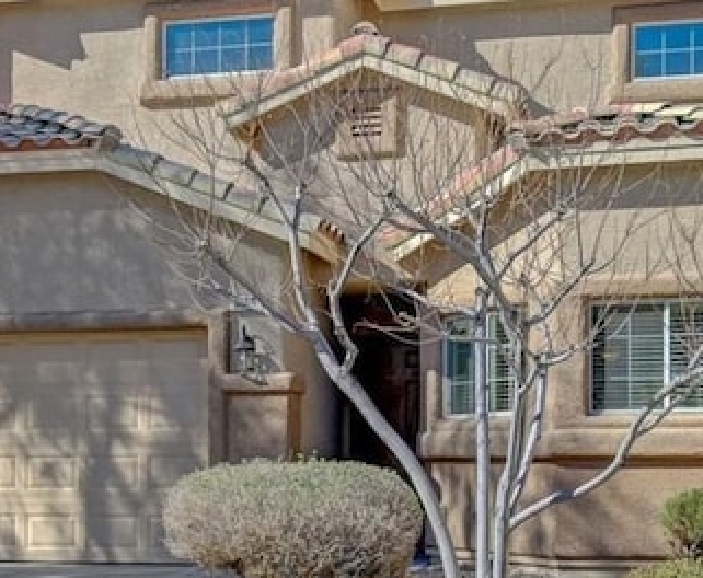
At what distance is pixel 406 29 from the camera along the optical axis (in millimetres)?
17526

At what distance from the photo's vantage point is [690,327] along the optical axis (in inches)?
488

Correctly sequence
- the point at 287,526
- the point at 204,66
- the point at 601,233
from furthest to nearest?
the point at 204,66 > the point at 601,233 > the point at 287,526

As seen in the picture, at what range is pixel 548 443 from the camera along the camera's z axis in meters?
12.9

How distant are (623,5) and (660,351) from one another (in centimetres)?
551

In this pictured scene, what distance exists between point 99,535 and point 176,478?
1.05m

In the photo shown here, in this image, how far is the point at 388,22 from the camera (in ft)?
57.8

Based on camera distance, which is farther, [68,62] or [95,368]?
[68,62]

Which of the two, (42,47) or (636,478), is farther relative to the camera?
(42,47)

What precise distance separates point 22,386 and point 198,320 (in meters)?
2.04

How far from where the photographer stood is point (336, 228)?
13488 millimetres

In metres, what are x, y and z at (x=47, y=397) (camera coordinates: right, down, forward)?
(-3.09, 1.10, 13.57)

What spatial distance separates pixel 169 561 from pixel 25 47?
7863 mm

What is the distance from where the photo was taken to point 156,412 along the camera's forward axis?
13326mm

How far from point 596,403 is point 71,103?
8.25 meters

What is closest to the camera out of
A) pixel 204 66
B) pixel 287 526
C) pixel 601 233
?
pixel 287 526

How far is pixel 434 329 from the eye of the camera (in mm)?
10545

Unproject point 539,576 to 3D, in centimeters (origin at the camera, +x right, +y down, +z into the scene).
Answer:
(173, 265, 1251)

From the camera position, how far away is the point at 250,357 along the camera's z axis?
43.0ft

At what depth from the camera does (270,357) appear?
1312 centimetres

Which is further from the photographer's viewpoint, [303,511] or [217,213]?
[217,213]

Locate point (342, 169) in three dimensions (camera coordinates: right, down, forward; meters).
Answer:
(-0.10, -1.39, 15.67)

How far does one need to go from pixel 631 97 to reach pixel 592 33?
3.20 ft
